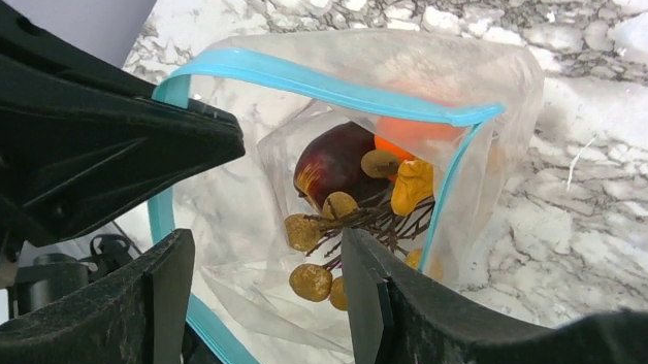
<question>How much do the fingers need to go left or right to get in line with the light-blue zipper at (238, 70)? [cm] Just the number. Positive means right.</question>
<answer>-0.9</answer>
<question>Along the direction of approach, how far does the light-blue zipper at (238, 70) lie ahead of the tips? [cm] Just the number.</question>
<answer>3.8</answer>
